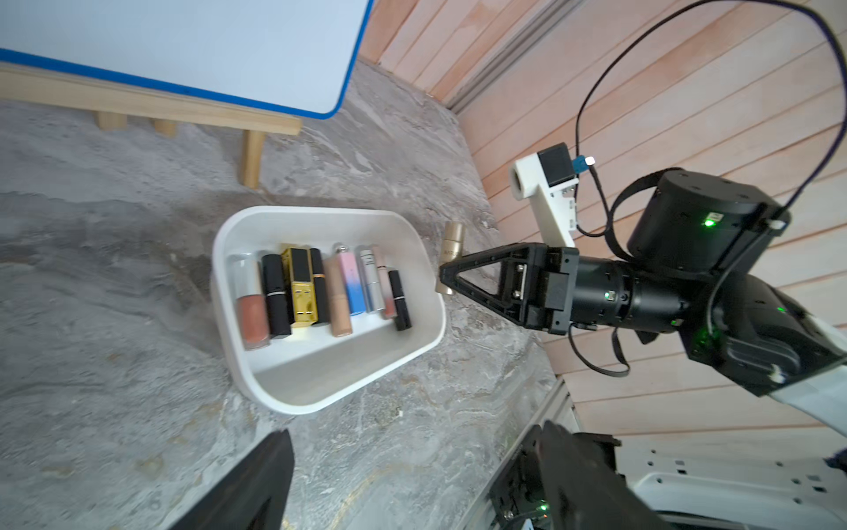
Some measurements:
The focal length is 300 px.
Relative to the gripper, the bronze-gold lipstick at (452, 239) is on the right.
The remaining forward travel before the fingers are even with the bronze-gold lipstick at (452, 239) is 19.1 cm.
